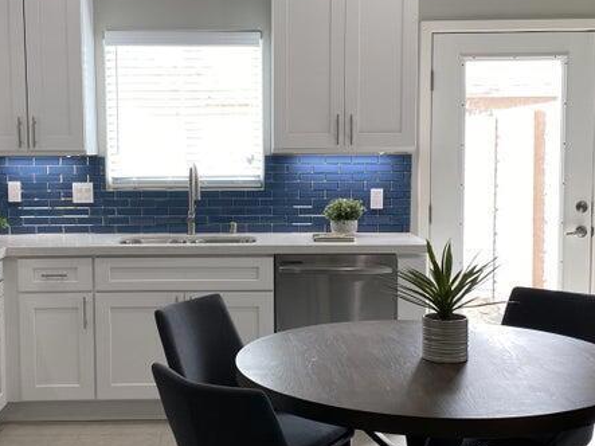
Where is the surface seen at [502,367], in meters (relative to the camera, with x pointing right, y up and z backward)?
(0.56, -0.39, -2.43)

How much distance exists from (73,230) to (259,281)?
47.8 inches

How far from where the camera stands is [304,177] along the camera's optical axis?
4861mm

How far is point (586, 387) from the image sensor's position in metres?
2.23

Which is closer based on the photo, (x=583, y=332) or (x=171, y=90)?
(x=583, y=332)

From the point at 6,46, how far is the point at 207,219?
1388 millimetres

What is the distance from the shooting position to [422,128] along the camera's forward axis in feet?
15.8

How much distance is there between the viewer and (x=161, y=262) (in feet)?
14.0

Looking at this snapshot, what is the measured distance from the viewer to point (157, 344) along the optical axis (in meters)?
4.30

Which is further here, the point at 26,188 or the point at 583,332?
the point at 26,188

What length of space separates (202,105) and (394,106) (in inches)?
41.9

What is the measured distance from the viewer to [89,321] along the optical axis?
4265mm

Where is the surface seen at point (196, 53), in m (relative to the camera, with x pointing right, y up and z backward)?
(-0.55, 0.92, -4.81)

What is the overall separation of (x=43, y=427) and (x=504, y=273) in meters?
2.56

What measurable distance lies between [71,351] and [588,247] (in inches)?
110

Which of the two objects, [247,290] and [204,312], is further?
[247,290]

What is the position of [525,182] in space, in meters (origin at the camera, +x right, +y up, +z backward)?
(1.23, 0.22, -4.86)

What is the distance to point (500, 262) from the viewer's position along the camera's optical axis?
4874mm

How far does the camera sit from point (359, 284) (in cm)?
427

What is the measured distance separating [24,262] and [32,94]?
2.87ft

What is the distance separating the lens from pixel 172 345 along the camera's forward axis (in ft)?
9.01
